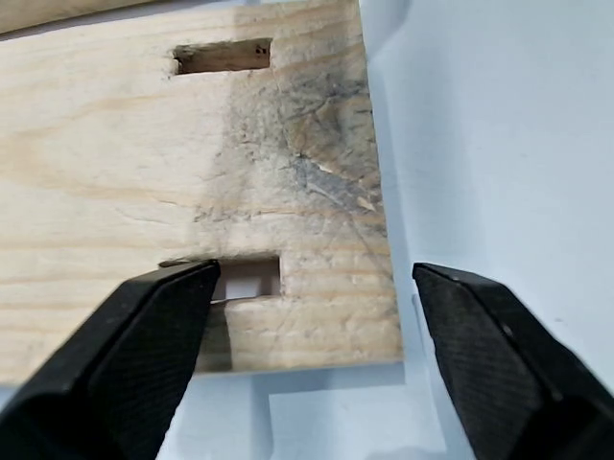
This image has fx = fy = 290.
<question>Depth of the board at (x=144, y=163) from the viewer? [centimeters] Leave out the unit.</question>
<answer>10.1</answer>
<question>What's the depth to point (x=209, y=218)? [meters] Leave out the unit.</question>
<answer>0.095</answer>
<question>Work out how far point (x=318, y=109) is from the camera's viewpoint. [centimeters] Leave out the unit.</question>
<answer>10.2</answer>
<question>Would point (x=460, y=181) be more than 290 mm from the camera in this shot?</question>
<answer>Nope</answer>
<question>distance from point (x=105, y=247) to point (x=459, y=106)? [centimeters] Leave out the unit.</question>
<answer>15.3</answer>
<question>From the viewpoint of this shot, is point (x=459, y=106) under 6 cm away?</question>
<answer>Nope</answer>
